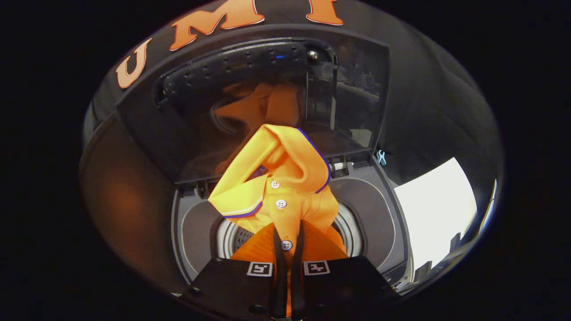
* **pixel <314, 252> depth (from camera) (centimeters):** 7.9
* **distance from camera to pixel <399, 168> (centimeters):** 92.4
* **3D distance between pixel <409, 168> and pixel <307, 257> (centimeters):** 122.0
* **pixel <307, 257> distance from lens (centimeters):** 7.4
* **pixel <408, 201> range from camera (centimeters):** 22.4
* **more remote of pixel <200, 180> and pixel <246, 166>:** pixel <200, 180>
